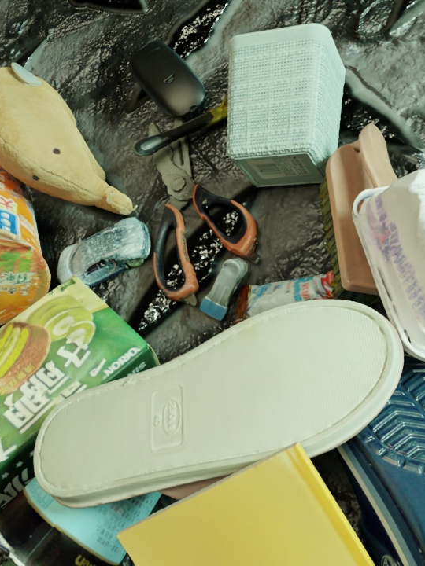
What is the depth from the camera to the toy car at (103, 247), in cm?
70.1
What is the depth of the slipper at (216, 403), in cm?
49.6
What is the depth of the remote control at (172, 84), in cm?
76.2
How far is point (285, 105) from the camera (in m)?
0.587
